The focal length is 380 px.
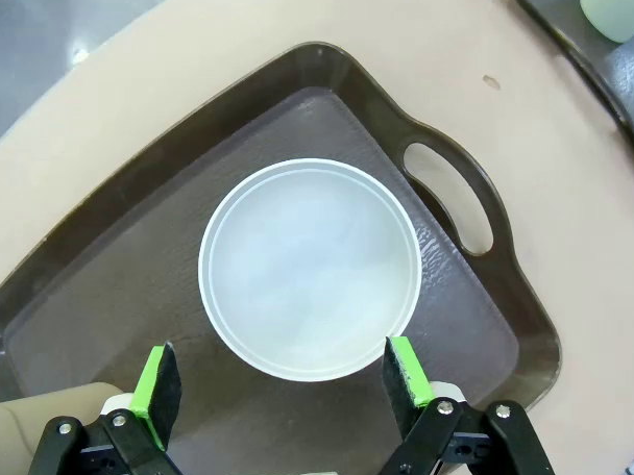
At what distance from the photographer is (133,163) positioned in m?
0.231

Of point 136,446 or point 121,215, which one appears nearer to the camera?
point 136,446

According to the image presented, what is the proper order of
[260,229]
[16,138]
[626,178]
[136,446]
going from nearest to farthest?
[136,446] → [260,229] → [626,178] → [16,138]

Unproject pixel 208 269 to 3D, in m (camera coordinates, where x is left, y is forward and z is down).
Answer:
(0.056, 0.190, 0.016)

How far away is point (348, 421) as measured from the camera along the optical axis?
228 mm

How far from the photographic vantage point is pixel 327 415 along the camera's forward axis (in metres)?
0.229

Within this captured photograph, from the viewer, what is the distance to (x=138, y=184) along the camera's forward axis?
0.244m

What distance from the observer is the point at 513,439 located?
7.9 centimetres

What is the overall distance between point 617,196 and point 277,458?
1.098ft

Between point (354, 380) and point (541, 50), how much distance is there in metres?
0.314

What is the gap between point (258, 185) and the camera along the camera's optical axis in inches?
7.86

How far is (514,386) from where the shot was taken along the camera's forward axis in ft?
0.719

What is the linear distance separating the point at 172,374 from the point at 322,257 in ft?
0.404

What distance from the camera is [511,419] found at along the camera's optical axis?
8.6cm

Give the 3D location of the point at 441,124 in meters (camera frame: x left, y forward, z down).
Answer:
(-0.091, 0.258, -0.082)

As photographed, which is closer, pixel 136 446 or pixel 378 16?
pixel 136 446

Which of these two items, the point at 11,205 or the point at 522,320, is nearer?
the point at 522,320

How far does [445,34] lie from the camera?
26.9cm

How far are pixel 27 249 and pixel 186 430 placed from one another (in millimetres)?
201

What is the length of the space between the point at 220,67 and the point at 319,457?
296mm

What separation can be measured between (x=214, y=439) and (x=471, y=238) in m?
0.225

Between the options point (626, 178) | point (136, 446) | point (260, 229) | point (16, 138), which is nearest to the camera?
point (136, 446)

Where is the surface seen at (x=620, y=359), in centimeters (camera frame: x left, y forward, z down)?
(-25.0, 22.6, 9.8)
